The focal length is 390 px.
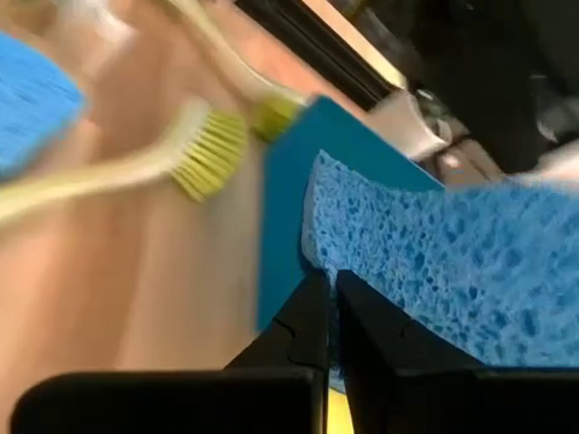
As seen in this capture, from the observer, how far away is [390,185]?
1.235 ft

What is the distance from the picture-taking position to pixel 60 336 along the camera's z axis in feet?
0.566

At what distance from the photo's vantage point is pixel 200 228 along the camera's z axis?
24.7 cm

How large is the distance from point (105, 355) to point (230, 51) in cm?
24.2

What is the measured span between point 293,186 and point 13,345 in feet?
0.558

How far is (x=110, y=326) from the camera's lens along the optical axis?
188 mm

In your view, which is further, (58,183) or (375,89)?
(375,89)

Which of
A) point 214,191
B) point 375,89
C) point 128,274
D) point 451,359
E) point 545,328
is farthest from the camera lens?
point 375,89

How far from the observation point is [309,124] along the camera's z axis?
11.55 inches

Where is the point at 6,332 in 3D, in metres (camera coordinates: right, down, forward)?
(-0.115, 0.047, 0.160)

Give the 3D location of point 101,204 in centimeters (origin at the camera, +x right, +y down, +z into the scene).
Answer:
(-10.0, -0.7, 20.9)

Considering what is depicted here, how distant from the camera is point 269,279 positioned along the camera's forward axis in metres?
0.251

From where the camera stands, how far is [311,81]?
1.398 ft

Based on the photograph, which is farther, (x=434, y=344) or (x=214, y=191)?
(x=214, y=191)

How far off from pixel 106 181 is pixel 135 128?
0.195 feet

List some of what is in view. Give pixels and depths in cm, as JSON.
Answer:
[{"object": "sponge", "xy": [484, 277], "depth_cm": 13.5}]

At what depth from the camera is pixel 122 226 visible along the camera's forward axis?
212 millimetres

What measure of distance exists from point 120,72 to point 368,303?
9.42 inches
